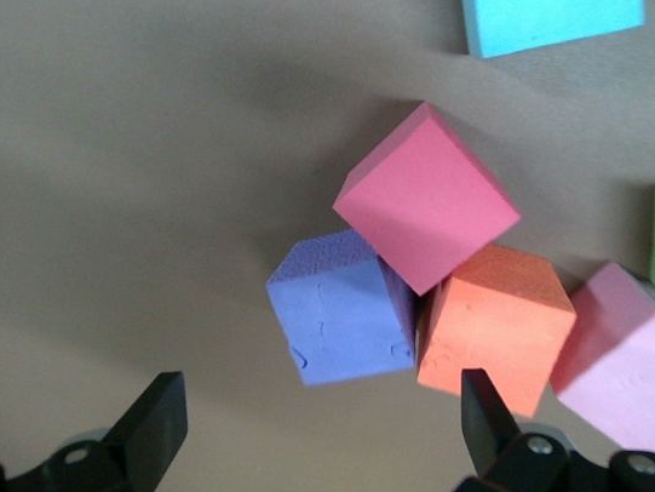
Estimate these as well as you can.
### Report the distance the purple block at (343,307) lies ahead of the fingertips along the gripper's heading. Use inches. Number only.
2.4

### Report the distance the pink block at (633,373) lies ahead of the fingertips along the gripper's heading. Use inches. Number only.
1.7

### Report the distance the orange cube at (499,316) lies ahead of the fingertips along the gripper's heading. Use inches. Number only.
1.9

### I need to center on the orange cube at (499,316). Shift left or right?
right

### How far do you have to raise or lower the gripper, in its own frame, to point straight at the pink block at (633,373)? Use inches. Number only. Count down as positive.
0.8

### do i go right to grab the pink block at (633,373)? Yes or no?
yes

